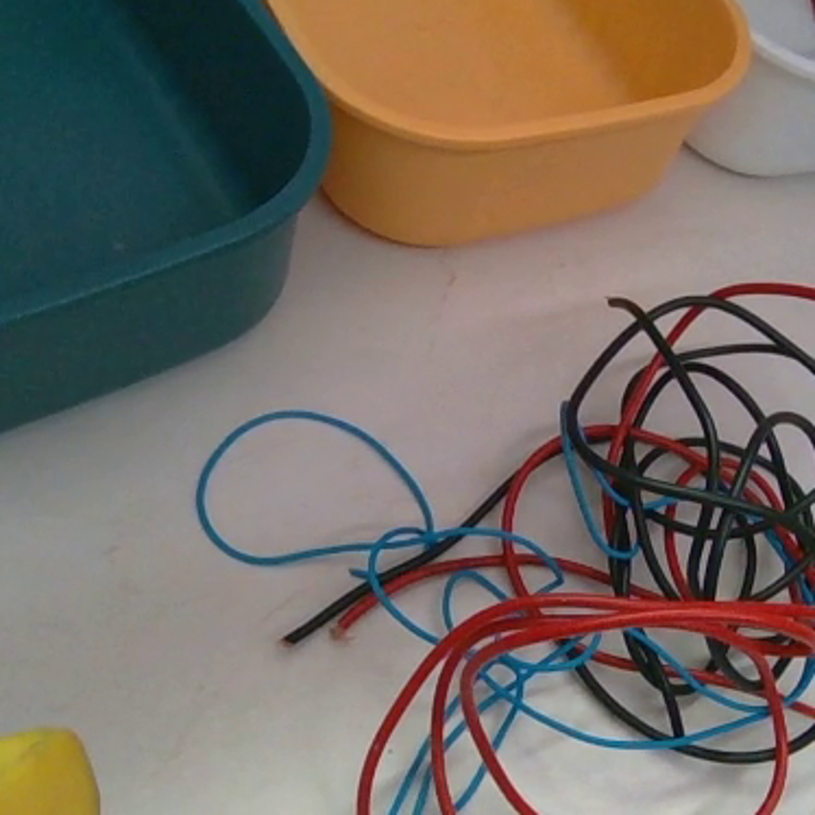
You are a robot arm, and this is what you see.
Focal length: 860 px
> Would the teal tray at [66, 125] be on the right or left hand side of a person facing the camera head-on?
right
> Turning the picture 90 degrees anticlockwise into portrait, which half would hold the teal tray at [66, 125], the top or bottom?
bottom
